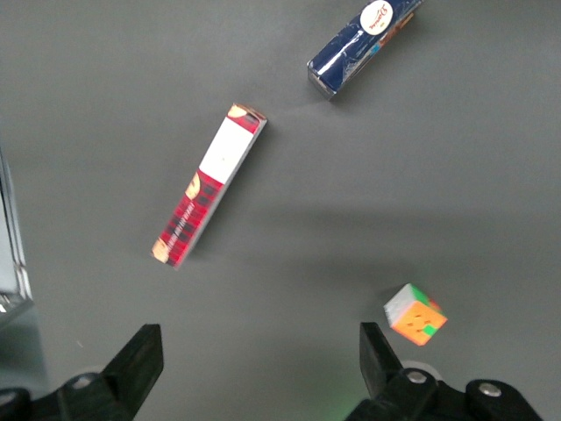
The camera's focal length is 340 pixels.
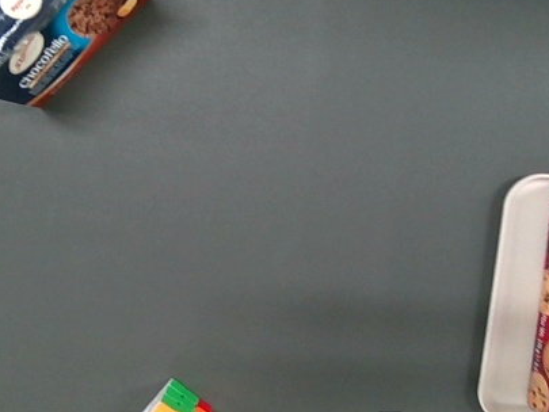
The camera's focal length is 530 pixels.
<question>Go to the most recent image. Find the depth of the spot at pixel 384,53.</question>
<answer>approximately 0.522 m</answer>
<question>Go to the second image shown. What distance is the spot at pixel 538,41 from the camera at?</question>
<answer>approximately 0.524 m</answer>
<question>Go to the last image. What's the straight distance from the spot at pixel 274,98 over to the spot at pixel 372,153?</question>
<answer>approximately 0.111 m</answer>
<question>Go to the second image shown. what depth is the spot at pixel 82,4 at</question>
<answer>approximately 0.431 m</answer>
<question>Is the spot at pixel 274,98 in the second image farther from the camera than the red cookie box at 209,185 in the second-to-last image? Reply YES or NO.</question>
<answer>YES</answer>
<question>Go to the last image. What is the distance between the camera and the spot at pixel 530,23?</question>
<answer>approximately 0.522 m</answer>
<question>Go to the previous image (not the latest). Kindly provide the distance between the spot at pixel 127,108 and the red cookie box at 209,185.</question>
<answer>approximately 0.192 m</answer>
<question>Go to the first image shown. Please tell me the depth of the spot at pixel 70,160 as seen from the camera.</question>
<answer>approximately 0.531 m</answer>
